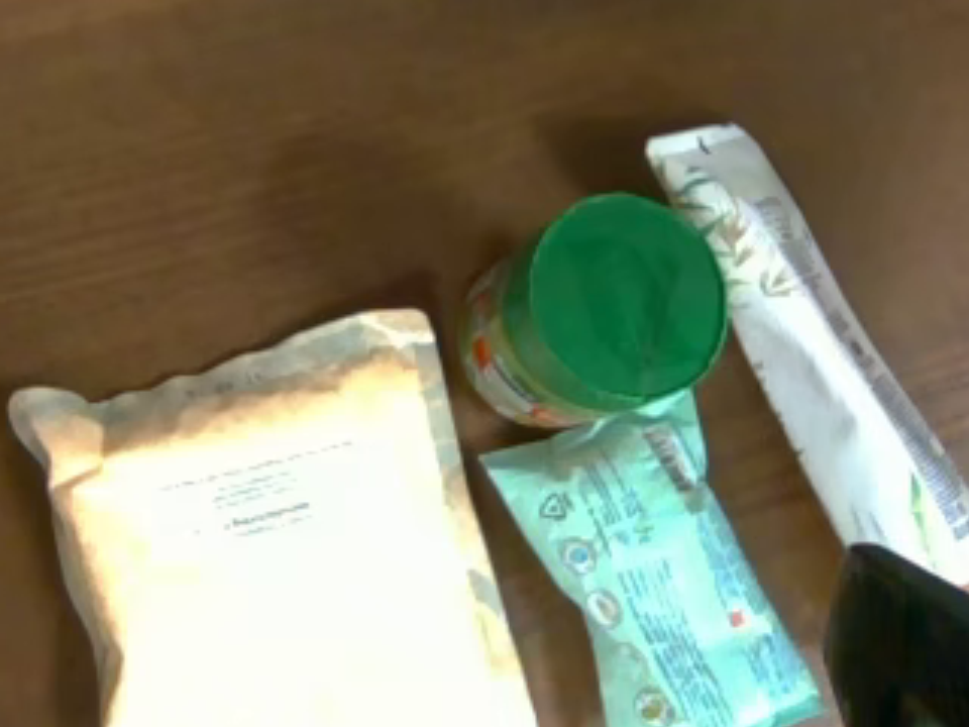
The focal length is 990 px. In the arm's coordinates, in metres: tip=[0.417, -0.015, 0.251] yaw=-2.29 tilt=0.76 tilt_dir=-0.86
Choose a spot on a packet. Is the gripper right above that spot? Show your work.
Packet: pixel (267, 528)
Going straight down, the gripper lands at: (244, 572)
Error right in the picture ≈ 0.008 m
Error up in the picture ≈ 0.014 m
Picture right, in the arm's axes = (cos(yaw), sin(yaw)) = (cos(-2.29), sin(-2.29)) = (-0.659, -0.752)
Picture up, in the arm's axes = (-sin(yaw), cos(yaw)) = (0.752, -0.659)
Move = error right × picture right + error up × picture up = 0.008 × (-0.659, -0.752) + 0.014 × (0.752, -0.659) = (0.005, -0.015) m
Target = tip + move = (0.417, -0.015) + (0.005, -0.015) = (0.422, -0.030) m
Distance to move = √(0.005² + (-0.015)²) = 0.016 m
Lined up (within 0.02 m)? 0.016 < 0.02, so yes
